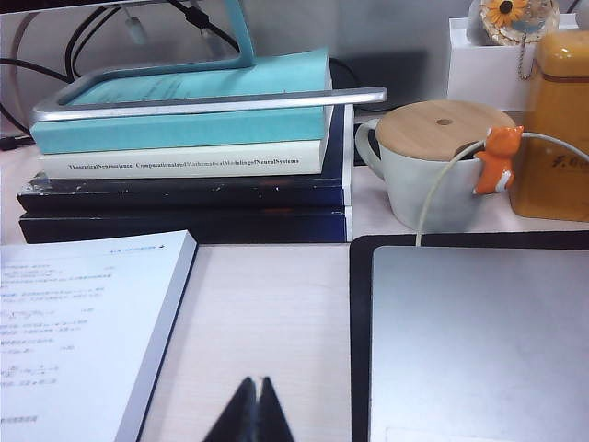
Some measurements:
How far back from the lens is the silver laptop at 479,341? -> 22.6 cm
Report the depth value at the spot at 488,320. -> 23.7 cm
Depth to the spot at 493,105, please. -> 36.8 cm
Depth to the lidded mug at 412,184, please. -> 31.9 cm
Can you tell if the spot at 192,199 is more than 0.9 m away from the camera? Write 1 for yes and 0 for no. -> 0
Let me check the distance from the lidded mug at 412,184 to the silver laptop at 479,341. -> 13.1 cm
